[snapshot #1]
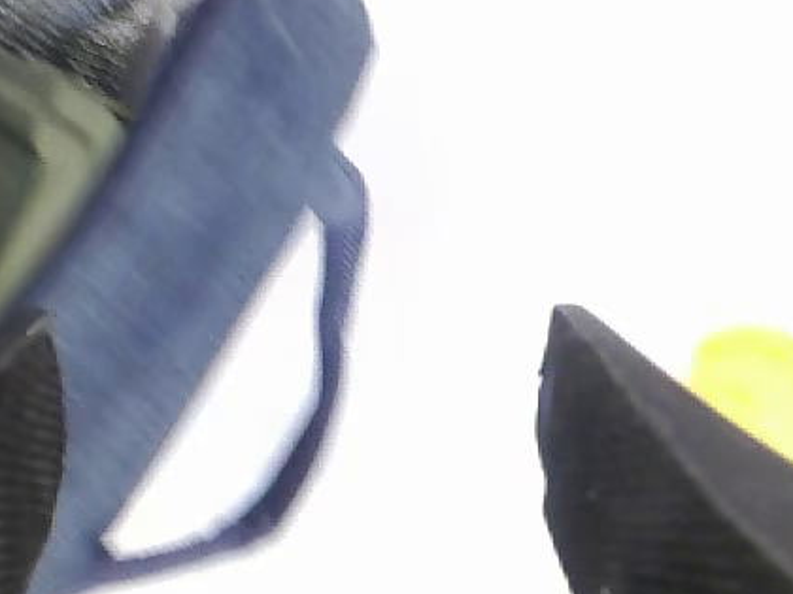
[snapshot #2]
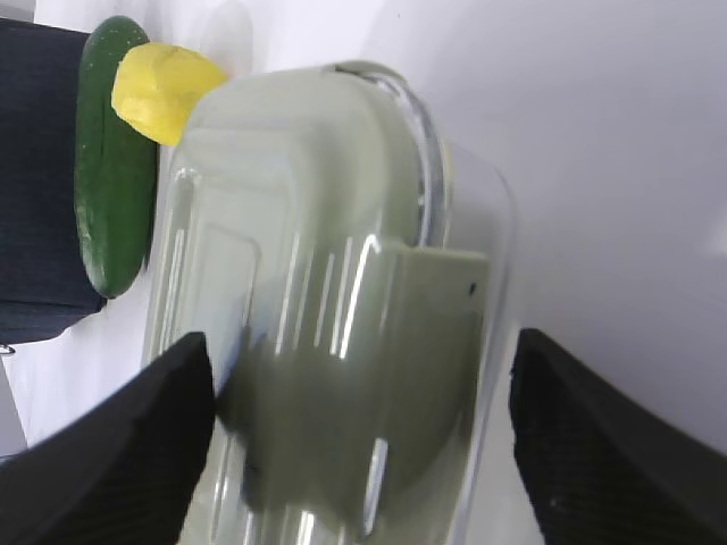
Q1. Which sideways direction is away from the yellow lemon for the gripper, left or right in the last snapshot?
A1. right

